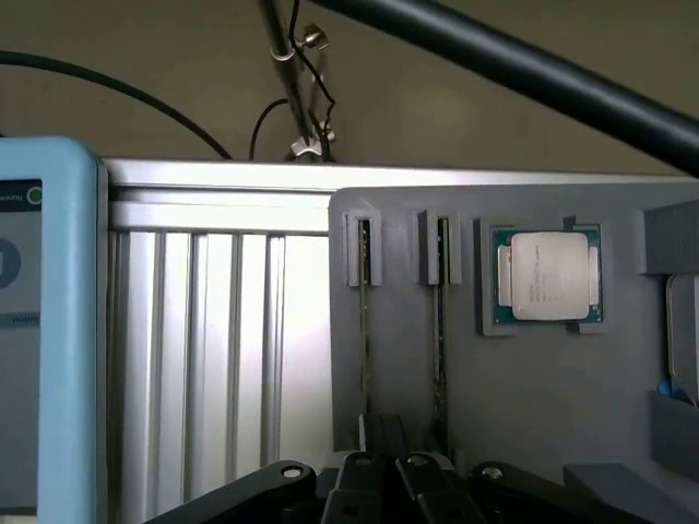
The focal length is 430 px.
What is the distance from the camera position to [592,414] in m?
0.217

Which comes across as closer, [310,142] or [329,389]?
[329,389]

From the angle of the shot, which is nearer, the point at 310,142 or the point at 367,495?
the point at 367,495

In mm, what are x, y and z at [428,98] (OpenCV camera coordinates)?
(207, -435, 1107)

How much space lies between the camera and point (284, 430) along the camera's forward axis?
22.0cm

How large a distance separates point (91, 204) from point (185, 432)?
120 mm

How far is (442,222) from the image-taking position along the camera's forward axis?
19.5 centimetres

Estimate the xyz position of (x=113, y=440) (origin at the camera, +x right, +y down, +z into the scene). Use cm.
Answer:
(-12.0, 8.8, 21.6)

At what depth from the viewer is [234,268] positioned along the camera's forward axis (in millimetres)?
222

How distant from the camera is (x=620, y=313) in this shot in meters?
0.218

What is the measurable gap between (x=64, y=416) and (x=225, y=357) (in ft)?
0.236

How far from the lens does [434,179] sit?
22.2 cm

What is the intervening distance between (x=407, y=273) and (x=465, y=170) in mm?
62

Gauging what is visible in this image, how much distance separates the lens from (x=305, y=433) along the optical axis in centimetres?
22.0

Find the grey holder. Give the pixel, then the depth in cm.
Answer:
[546,415], 21.7 cm

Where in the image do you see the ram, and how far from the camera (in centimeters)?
[364, 326], 20.6 centimeters

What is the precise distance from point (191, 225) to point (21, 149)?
7.8 centimetres

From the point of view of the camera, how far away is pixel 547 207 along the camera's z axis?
0.715 ft

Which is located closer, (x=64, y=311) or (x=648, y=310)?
(x=64, y=311)
